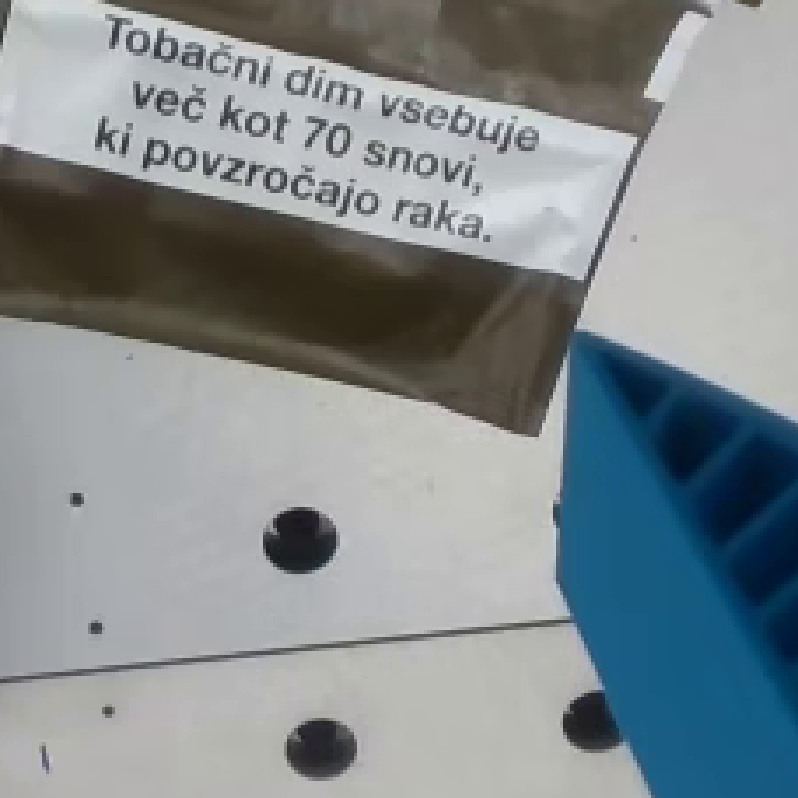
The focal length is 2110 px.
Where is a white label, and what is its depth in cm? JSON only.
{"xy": [117, 89], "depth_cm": 45.6}
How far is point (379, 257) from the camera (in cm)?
46.8
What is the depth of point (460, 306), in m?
0.473
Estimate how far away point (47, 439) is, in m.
0.496
